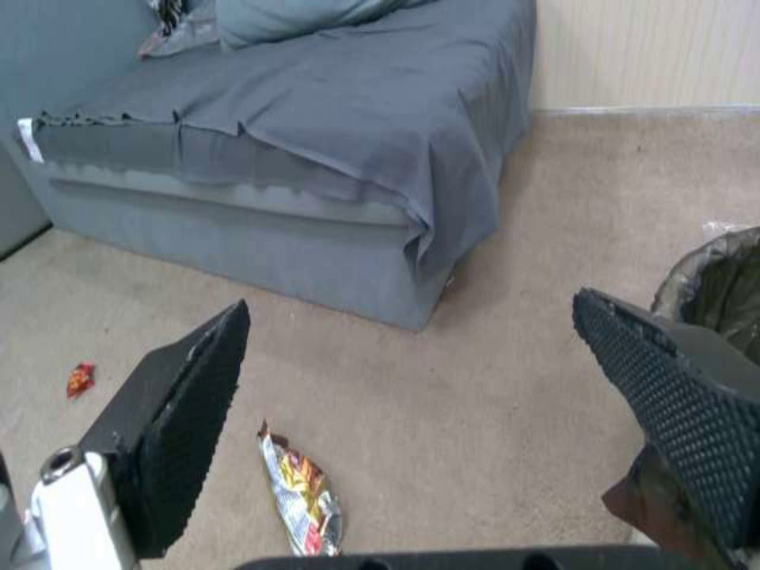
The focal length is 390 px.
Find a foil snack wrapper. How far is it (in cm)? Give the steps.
Location: (301, 495)
Opposite edges: (274, 496), (327, 479)
Apparent size = sqrt((327 - 274)^2 + (496 - 479)^2) = 56 px
Real size: about 7.8 cm
Distance from the camera = focal length * real size / apparent size = 390 * 7.8 / 56 = 54.3 cm
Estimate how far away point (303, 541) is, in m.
0.496
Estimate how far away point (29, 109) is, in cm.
106.5
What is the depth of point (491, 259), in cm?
80.4
